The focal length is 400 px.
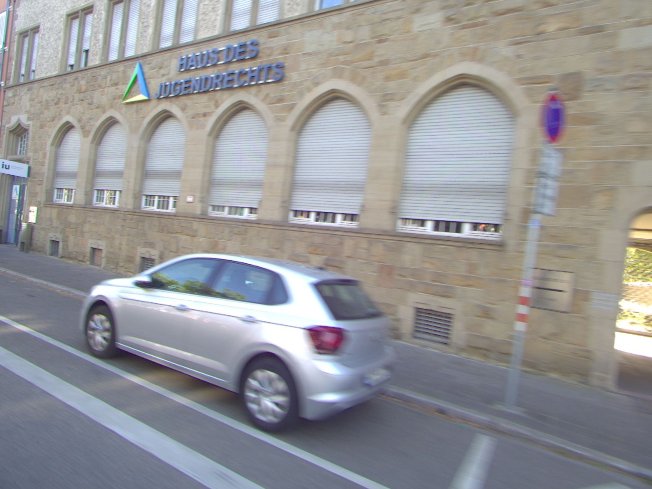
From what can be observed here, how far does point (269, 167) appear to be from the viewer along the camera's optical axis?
943 centimetres

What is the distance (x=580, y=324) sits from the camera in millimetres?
6239

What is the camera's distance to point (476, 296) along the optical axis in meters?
6.99

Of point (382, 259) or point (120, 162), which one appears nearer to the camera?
point (382, 259)

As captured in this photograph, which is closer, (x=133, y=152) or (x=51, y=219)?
(x=133, y=152)

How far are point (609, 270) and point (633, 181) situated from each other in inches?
50.3

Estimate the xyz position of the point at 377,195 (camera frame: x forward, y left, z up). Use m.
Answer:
(8.01, -1.01, 0.92)

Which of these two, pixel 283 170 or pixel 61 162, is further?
pixel 61 162

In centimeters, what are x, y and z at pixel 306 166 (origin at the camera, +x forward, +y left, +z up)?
(926, 45, 172)

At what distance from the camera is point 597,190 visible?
6.28m

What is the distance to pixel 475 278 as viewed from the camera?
23.0ft

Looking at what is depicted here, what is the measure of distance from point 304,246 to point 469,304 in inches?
140

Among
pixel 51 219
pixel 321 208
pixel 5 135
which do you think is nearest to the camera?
pixel 321 208

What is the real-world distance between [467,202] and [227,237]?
18.3 feet

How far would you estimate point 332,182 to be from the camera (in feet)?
29.0

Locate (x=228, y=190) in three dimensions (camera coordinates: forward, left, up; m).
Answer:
(10.38, 2.54, 1.35)

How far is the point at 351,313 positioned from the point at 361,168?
5.23m

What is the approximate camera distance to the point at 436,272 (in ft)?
24.0

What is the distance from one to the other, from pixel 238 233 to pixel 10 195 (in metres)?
13.5

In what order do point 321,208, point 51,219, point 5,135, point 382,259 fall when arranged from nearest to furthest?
1. point 382,259
2. point 321,208
3. point 51,219
4. point 5,135

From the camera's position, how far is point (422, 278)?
24.5 feet

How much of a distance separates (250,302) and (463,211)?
5019mm

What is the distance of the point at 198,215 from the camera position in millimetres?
10491
